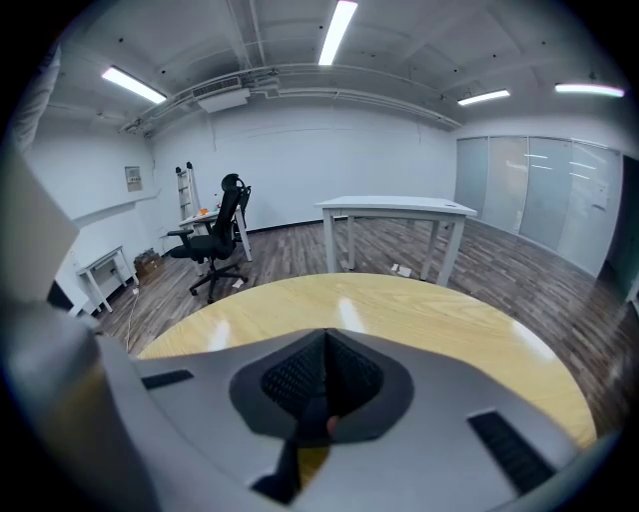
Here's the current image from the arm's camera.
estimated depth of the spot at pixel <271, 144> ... 2.727 meters
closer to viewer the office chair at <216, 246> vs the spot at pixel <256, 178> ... the office chair at <216, 246>
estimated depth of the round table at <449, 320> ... 0.157 meters
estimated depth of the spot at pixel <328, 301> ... 0.225 meters
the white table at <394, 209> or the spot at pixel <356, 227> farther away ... the spot at pixel <356, 227>
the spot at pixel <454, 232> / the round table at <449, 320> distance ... 0.734 meters
